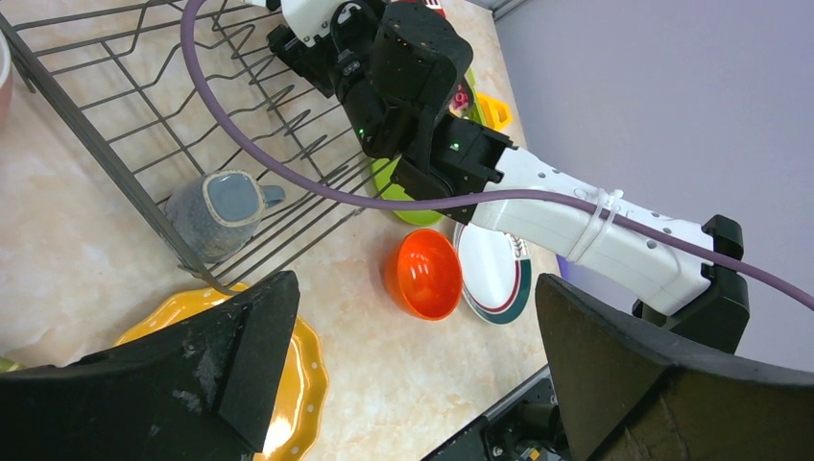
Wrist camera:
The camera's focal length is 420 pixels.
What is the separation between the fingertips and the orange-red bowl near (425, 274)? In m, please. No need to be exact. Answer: About 0.39 meters.
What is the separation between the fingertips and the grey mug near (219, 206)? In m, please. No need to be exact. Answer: About 0.20 meters.
